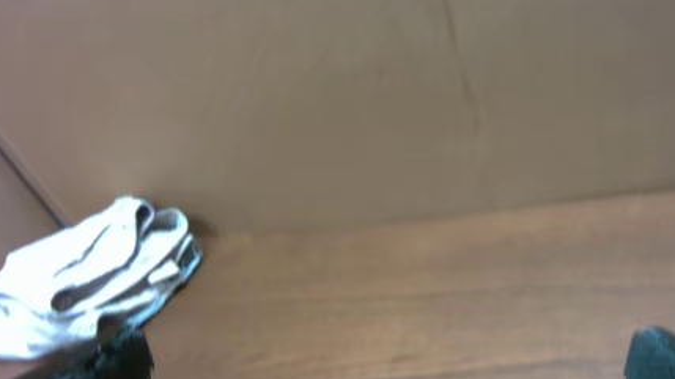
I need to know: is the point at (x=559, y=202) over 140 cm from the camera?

No

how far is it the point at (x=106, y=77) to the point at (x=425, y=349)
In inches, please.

Approx. 23.7 in

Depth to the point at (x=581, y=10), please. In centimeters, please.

Approx. 51.1 cm

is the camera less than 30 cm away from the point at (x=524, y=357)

No

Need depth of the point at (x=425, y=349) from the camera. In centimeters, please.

Approx. 53.3 cm

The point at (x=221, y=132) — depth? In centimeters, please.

Approx. 77.7 cm

